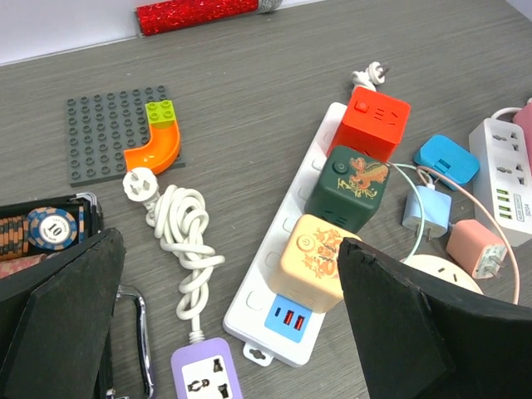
<question>From the camera's view, which side of the dark green dragon-printed cube plug at (349, 187) should I push, left or right, to slide it toward the long white plastic power strip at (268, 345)?</question>
<answer>right</answer>
<question>If a caption for this image read 'the dark green dragon-printed cube plug at (349, 187) is on the left, the white plug at (504, 189) is on the right', would the caption contain an error?</question>
<answer>no</answer>
<question>From the camera's view, does putting your hand on the right side of the long white plastic power strip and pushing move the long white plastic power strip toward the white plug at (504, 189)?</question>
<answer>no</answer>
<question>To approach the beige cube socket from its side facing toward the gripper, should you come in from the left or right, in the camera's view?</question>
<answer>left</answer>
<question>If the items were listed from top to bottom as they appear in the image, would the long white plastic power strip come before the beige cube socket?</question>
<answer>no</answer>
<question>If pixel size alone were used to judge real size, would that method overestimate or underestimate the beige cube socket relative to the white plug at (504, 189)?</question>
<answer>overestimate</answer>
